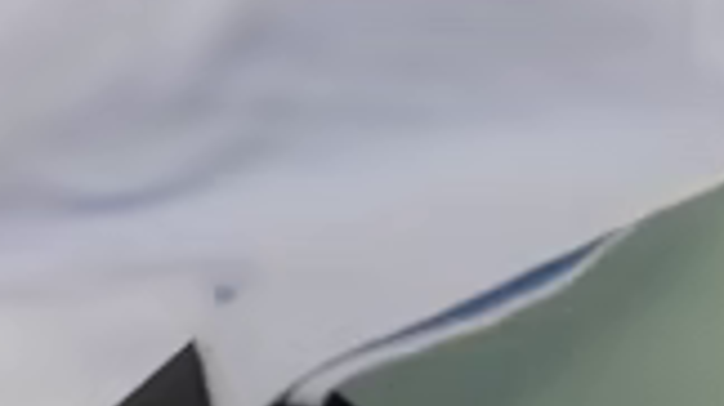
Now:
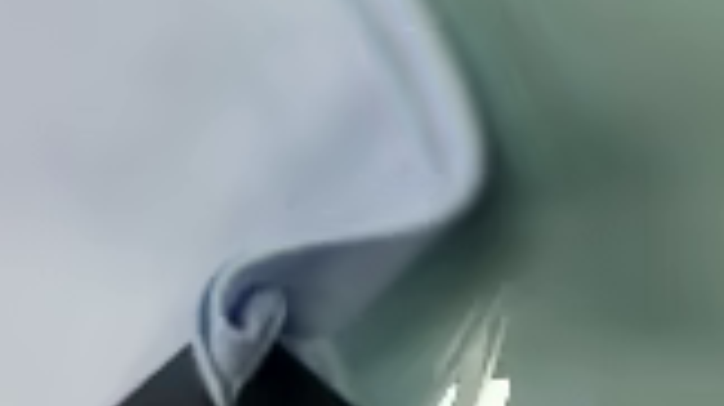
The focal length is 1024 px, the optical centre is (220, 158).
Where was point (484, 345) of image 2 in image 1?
out of view
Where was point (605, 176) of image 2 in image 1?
out of view
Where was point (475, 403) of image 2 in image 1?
out of view
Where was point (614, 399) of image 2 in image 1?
out of view
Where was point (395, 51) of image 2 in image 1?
out of view
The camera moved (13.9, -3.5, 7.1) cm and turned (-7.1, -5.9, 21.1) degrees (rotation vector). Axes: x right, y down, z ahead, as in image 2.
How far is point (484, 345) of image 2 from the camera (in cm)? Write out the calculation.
Match in image 1: out of view, so can't triangulate
Estimated depth ~ 18.1 cm
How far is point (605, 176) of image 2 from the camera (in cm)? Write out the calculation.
Match in image 1: out of view, so can't triangulate
Estimated depth ~ 15.7 cm
